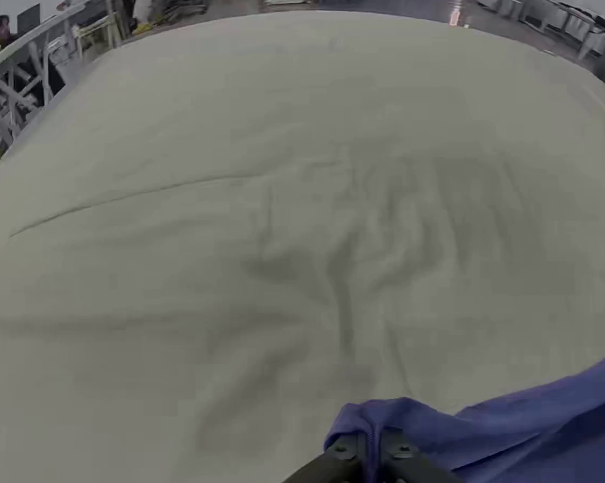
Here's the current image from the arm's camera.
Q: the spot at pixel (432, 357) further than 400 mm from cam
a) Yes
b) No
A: b) No
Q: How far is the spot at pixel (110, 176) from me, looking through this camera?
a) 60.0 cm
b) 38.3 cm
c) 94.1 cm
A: b) 38.3 cm
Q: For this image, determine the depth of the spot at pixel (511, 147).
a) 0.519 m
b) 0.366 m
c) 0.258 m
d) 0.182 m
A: b) 0.366 m
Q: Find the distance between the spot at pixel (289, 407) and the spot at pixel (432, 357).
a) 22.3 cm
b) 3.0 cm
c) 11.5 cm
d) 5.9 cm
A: c) 11.5 cm
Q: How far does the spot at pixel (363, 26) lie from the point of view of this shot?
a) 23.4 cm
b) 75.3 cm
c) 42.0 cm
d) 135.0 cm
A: b) 75.3 cm
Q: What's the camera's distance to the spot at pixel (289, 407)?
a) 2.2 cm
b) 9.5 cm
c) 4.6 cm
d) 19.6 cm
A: d) 19.6 cm
